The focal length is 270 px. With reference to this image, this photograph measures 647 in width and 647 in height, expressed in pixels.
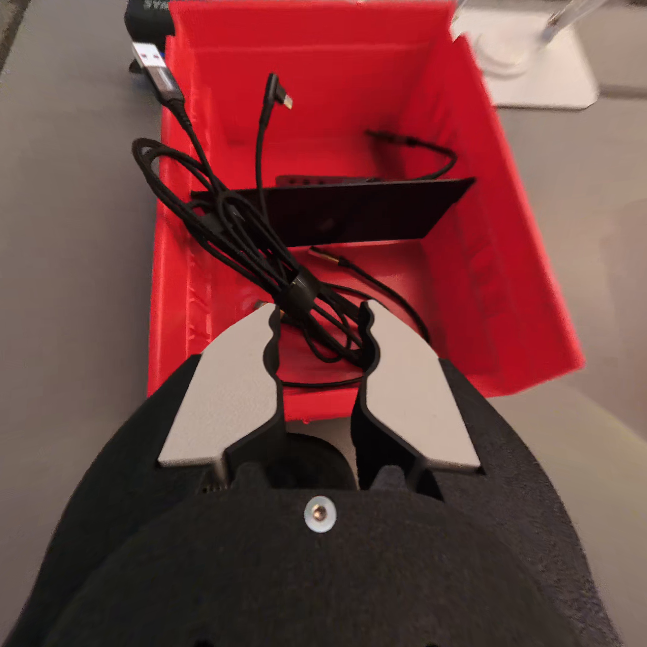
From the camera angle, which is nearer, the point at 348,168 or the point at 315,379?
the point at 315,379

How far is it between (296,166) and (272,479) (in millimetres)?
289

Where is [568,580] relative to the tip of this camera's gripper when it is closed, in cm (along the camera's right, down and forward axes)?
(4.2, 5.1, -9.9)

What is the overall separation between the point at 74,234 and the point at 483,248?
1.150ft

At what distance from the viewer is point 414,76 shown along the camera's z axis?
246 mm

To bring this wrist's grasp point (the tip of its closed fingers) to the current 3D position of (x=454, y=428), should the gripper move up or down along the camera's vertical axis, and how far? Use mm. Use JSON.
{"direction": "down", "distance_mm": 35}

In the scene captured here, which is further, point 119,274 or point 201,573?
point 119,274

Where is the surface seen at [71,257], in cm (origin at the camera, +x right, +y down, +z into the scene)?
(-22.9, -6.0, 24.7)

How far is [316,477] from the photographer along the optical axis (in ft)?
0.64

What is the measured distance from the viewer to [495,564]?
0.143 feet

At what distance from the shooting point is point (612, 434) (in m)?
0.23

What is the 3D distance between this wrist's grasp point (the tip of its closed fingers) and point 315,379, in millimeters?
100

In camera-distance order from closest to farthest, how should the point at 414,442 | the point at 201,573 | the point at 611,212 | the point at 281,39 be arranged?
the point at 201,573, the point at 414,442, the point at 281,39, the point at 611,212

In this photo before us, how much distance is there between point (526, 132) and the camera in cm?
31.6

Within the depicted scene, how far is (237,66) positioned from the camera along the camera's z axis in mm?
227

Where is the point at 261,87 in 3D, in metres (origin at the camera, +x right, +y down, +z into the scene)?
(-0.056, -0.212, 0.243)

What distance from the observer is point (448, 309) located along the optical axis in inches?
9.14

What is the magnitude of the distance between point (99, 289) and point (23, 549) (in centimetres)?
19.5

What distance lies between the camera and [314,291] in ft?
0.62

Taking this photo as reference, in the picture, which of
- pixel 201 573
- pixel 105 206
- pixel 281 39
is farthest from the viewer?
pixel 105 206

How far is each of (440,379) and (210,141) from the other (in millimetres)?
260

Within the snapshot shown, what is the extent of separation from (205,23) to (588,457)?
1.483 feet

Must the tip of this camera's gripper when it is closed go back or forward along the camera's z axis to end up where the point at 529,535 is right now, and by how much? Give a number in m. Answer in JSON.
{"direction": "back", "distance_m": 0.094}

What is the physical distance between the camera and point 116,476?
58mm

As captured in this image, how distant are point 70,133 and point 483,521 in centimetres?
44.0

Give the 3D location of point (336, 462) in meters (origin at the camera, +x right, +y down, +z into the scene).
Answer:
(0.010, 0.103, 0.201)

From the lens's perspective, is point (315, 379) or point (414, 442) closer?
point (414, 442)
